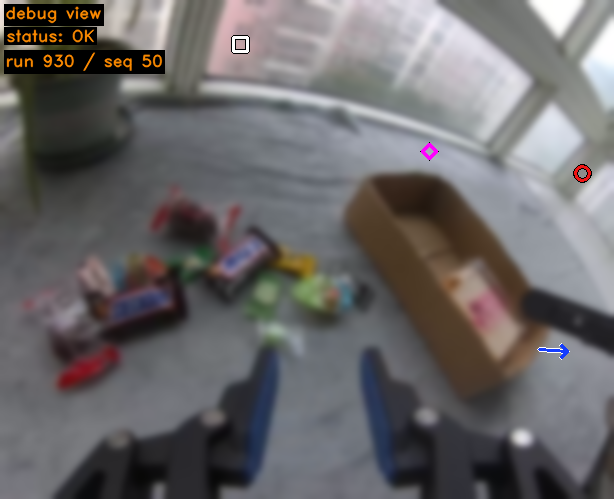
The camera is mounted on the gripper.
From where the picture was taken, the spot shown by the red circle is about 106 centimetres away.
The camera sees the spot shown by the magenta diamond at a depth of 65 centimetres.
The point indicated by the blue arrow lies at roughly 40 centimetres from the camera.
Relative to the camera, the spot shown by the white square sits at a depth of 45 centimetres.
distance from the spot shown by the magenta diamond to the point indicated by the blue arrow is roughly 50 centimetres
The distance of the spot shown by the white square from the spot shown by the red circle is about 153 centimetres.
